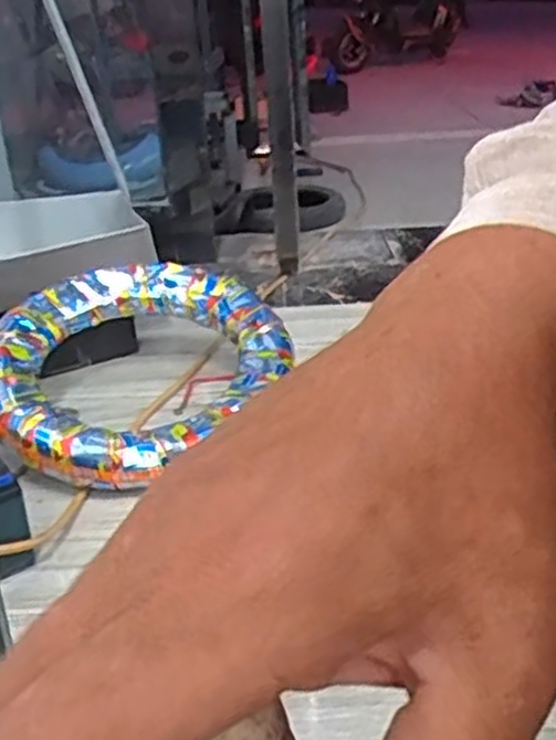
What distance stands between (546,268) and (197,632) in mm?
115

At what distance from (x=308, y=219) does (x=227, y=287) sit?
119.1 cm

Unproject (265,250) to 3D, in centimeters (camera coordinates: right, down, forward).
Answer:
(-2.5, -24.3, 161.3)

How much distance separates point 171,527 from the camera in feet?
0.506

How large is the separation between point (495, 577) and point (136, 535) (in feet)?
0.229

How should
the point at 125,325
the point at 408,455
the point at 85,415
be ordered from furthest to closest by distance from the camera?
the point at 125,325, the point at 85,415, the point at 408,455

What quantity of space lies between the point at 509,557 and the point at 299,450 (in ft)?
0.145

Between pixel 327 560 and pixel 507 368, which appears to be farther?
pixel 507 368

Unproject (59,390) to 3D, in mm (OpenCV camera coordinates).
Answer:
(-308, 28, 1145)

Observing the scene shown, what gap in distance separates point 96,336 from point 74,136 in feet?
4.638

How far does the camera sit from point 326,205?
2.287m

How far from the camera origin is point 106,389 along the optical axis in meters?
1.147

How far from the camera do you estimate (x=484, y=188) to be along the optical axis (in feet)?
0.776

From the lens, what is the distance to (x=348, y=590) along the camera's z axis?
14.1 cm

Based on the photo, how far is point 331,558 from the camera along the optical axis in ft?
0.469

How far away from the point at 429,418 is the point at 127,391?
100.6cm

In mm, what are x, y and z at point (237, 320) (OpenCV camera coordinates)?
(-55, -66, 1074)

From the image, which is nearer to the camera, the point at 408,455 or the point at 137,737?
the point at 137,737

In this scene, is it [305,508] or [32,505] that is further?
[32,505]

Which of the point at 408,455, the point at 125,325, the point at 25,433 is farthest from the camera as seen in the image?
the point at 125,325

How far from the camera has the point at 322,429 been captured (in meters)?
0.163

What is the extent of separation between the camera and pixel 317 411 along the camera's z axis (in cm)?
16.9

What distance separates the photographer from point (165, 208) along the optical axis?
1.541 m
